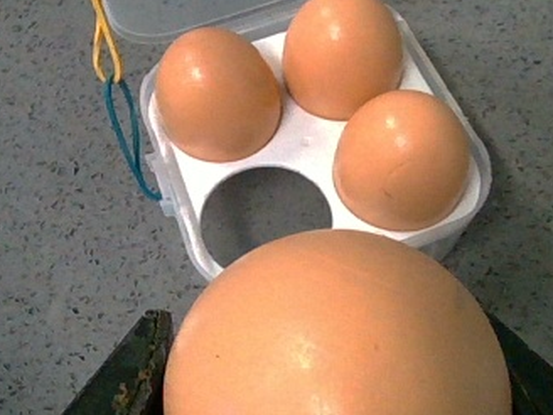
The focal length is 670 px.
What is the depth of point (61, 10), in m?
0.31
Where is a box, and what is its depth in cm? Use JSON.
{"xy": [198, 250], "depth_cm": 19.9}
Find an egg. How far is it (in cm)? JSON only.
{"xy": [334, 402], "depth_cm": 6.8}
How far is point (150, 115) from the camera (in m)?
0.23
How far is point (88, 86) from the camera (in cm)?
28.1
